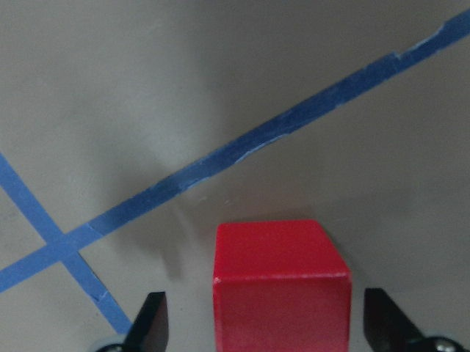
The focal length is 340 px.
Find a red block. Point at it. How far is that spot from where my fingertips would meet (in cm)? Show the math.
Where the fingertips would meet: at (263, 299), depth ~ 16.0 cm
Red block: at (281, 285), depth ~ 11.9 cm
Ahead = object depth - fingertip depth = 11.9 - 16.0 = -4.1 cm
Right of the fingertips ~ 0.3 cm
Down from the fingertips ~ -1.9 cm
Straight-line distance = sqrt(ahead**2 + right**2 + down**2) = sqrt((-4.1)**2 + 0.3**2 + (-1.9)**2) = 4.5 cm
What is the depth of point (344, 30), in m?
0.145
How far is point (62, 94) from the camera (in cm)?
14.7
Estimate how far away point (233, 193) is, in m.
0.162
